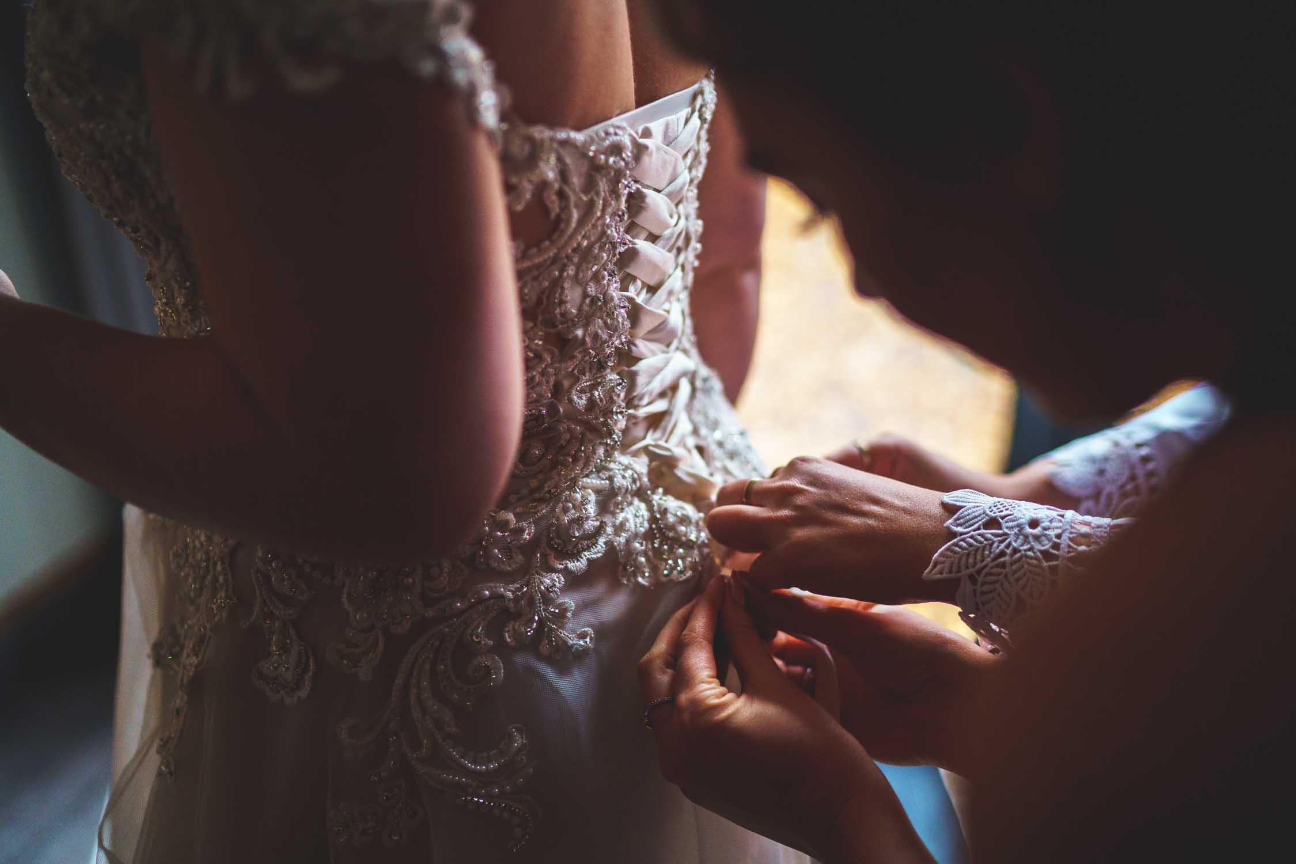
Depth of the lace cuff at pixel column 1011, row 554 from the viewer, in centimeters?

56.8 cm

